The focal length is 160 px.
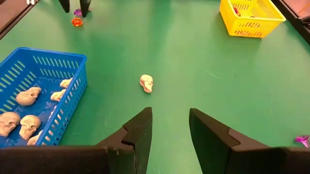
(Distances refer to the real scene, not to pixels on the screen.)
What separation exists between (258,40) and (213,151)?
419mm

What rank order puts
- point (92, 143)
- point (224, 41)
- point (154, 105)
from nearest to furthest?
point (92, 143) < point (154, 105) < point (224, 41)

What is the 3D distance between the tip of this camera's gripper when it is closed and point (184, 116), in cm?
15.1

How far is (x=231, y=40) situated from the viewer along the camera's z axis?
0.38 m

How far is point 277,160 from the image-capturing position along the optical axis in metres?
0.04

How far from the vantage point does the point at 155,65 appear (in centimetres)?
31.4

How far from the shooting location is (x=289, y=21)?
0.45m

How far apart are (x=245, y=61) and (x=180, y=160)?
256 mm

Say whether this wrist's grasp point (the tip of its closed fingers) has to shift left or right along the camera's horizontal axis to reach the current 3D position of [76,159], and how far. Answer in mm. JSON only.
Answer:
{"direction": "left", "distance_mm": 29}

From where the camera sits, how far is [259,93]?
0.950ft

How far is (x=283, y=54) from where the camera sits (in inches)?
14.22

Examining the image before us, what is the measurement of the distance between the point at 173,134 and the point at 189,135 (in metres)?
0.02

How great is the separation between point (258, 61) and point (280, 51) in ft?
0.25

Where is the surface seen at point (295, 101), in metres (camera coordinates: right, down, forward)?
(0.254, 0.024, 0.285)

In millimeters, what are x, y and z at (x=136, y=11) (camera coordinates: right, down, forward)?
(-56, -213, 432)

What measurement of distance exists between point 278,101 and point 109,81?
0.31 meters

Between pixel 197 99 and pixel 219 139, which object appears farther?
pixel 197 99

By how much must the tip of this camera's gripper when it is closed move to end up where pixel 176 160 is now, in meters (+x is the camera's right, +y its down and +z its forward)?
(0.017, 0.080, 0.105)

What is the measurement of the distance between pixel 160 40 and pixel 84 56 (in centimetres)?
18.2

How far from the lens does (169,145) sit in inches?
8.85

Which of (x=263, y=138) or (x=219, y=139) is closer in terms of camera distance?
(x=219, y=139)

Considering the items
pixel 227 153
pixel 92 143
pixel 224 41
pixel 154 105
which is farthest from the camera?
pixel 224 41

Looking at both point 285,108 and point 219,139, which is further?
point 285,108

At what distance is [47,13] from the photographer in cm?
40.5

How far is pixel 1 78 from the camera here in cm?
21.9

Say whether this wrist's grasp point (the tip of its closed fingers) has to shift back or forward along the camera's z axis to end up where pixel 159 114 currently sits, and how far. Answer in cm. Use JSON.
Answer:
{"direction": "forward", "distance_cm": 14.3}

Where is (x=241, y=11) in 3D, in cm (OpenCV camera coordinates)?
(24.7, -22.6, 45.5)
